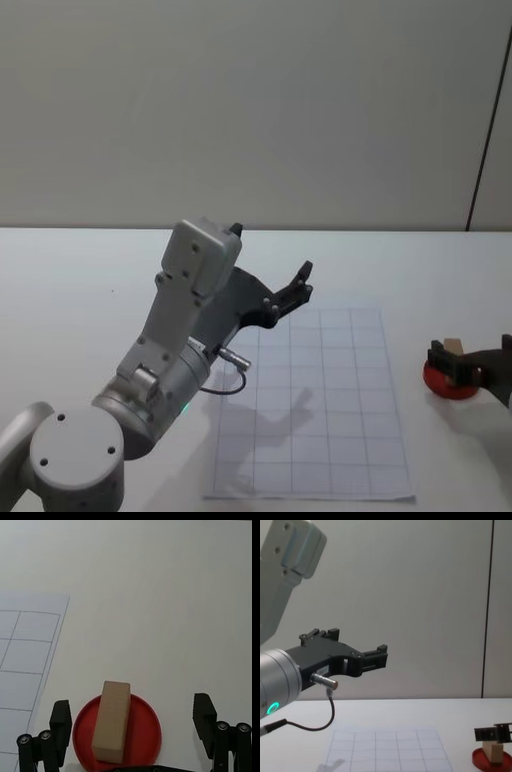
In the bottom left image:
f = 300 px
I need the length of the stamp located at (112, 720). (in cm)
around 5.4 centimeters
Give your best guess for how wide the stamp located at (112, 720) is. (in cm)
around 2.1 centimeters
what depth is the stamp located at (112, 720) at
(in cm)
around 19.6 centimeters
